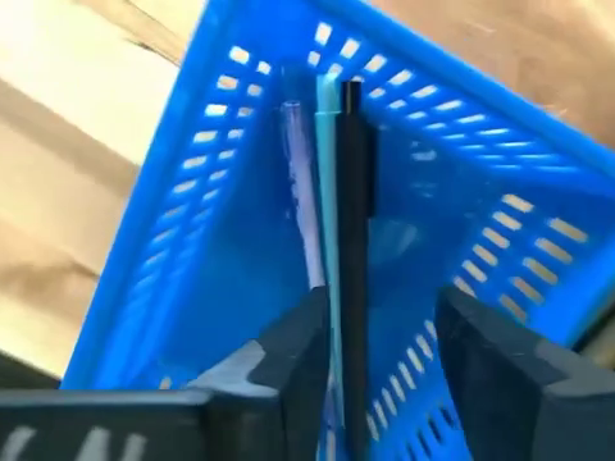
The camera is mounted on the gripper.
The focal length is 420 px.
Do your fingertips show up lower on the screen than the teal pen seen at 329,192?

yes

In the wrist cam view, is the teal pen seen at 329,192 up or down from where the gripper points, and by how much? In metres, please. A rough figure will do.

up: 0.02 m

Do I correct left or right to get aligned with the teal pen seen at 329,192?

left

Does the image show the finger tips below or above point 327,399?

above

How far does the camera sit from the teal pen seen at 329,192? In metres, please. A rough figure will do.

0.12 m

